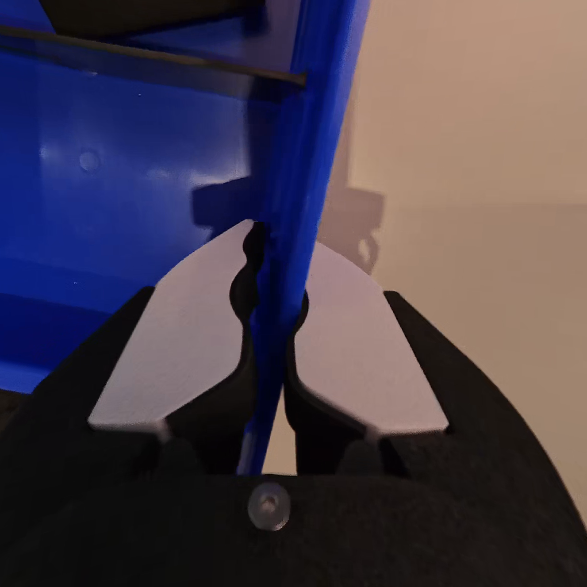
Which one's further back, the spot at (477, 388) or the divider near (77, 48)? the divider near (77, 48)
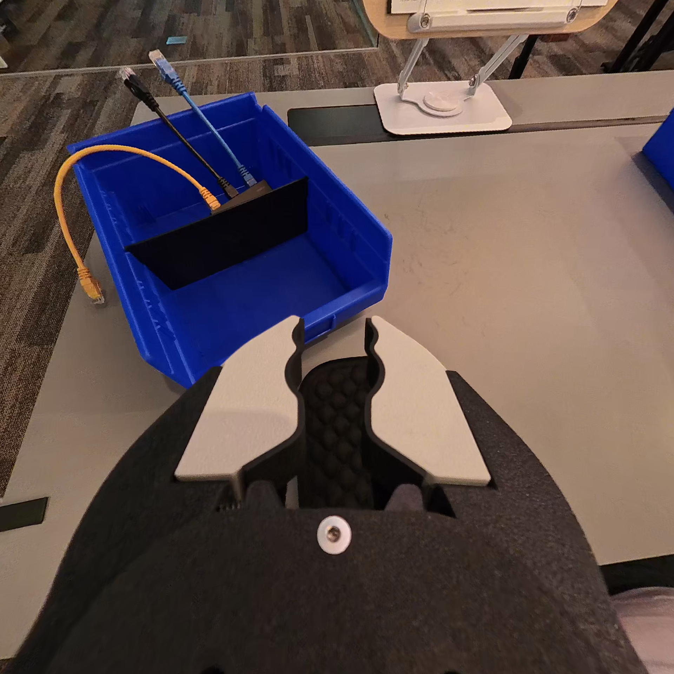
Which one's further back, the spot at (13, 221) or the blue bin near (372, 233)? the spot at (13, 221)
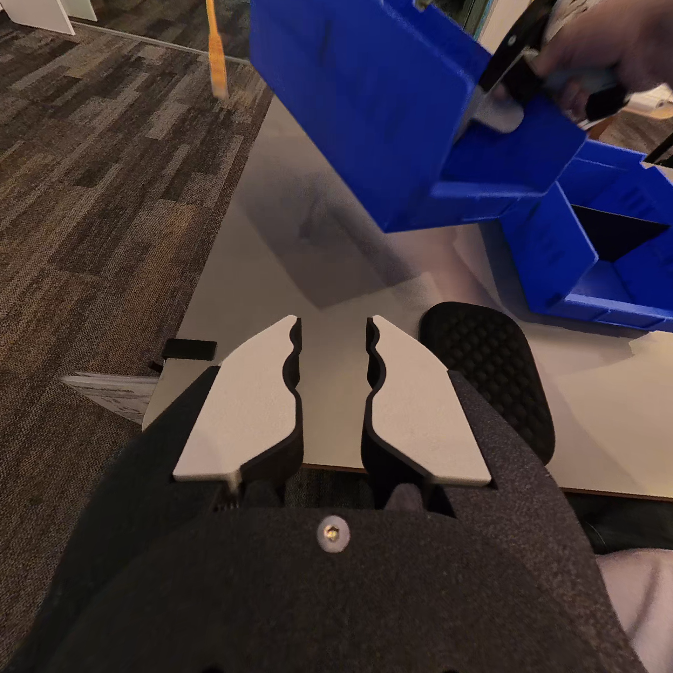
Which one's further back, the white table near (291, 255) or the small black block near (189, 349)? the white table
